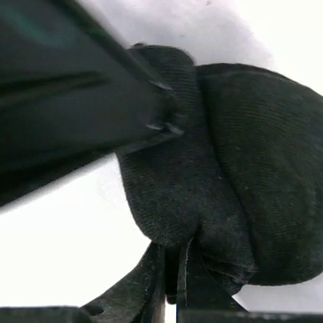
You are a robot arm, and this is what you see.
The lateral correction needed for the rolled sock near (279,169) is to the right.
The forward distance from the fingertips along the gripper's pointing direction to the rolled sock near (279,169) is 1.0 cm.
